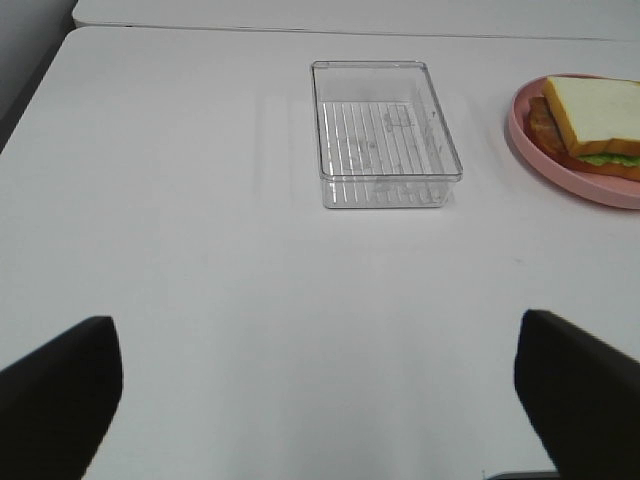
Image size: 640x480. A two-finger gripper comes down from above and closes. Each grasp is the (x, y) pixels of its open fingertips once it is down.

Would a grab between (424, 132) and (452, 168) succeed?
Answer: No

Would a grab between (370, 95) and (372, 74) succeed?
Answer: Yes

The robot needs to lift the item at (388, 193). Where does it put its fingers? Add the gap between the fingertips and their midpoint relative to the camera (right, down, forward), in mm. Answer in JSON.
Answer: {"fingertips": [[414, 146], [459, 148]], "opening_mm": 47, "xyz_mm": [125, -74, 517]}

